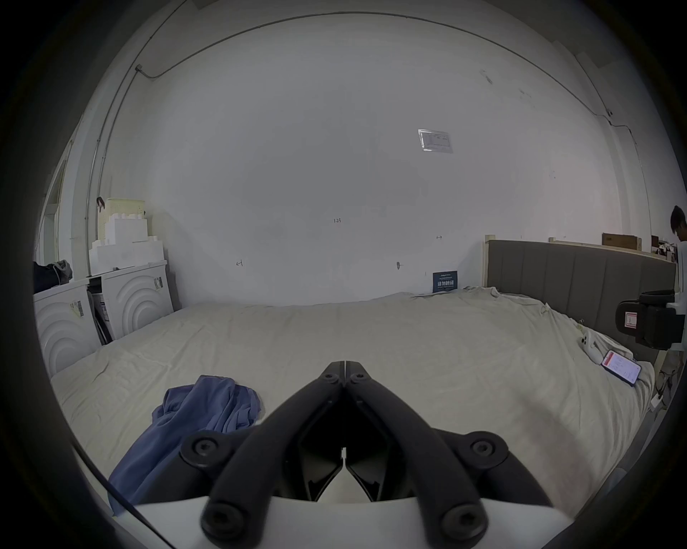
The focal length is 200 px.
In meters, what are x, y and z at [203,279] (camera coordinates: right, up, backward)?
(-0.988, -0.029, -1.201)

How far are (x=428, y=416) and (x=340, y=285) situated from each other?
925 mm

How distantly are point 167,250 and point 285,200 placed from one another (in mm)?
1046

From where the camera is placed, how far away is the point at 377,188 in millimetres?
1098

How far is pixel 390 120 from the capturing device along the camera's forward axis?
1015 mm

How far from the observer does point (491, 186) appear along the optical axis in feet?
3.510

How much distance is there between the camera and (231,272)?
1.189m

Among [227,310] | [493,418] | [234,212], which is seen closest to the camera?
[493,418]

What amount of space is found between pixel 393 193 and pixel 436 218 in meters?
0.303

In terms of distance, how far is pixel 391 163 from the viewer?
3.508 feet

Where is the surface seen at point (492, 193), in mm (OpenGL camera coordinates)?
(1014, 559, -1079)

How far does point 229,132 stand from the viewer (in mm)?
1027

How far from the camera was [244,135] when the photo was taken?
1.036 meters

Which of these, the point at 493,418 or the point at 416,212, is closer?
the point at 493,418

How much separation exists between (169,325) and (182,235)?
2.347ft

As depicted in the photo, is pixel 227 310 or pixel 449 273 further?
pixel 449 273

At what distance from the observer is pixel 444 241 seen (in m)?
1.142

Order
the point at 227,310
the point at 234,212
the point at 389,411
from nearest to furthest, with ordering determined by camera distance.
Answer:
the point at 389,411 → the point at 227,310 → the point at 234,212

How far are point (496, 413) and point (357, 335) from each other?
50.5 cm

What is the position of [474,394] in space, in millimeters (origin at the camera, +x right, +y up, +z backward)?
(286, -264, -335)

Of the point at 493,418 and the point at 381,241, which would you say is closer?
the point at 493,418

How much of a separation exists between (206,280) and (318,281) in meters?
0.804

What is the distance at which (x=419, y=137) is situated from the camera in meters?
1.032
